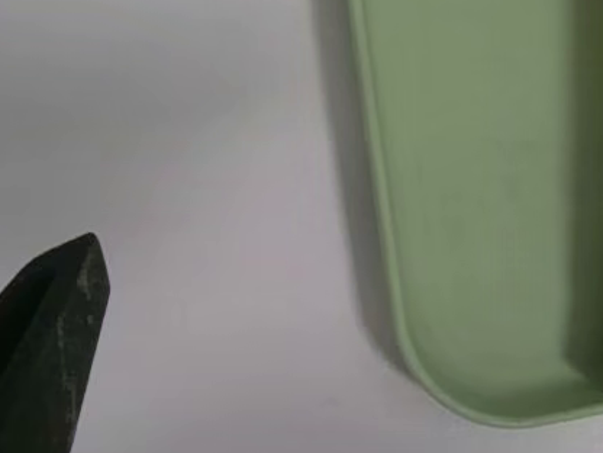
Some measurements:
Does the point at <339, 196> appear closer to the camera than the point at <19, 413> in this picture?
No.
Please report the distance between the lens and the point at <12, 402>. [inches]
Roughly 3.5 inches.
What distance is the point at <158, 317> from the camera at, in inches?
Roughly 9.3 inches.
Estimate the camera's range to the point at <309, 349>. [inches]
Roughly 9.5 inches.
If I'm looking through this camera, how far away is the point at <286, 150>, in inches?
Roughly 9.2 inches.
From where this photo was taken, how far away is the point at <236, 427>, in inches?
Roughly 9.5 inches.
